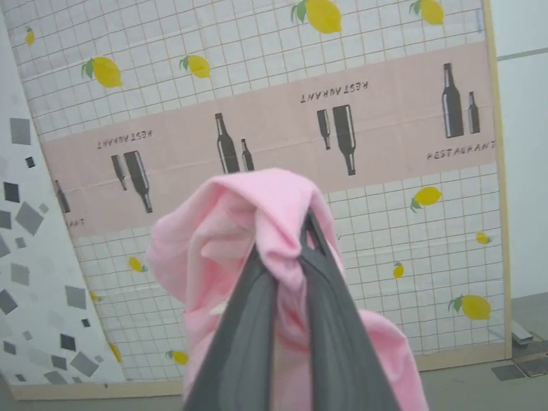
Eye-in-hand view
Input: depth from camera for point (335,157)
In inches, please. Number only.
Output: 29.0
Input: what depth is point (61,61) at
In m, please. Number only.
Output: 0.735
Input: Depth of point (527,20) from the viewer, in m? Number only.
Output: 0.760
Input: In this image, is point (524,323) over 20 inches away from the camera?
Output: Yep
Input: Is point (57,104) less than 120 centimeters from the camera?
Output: Yep
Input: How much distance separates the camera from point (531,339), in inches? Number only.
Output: 31.2
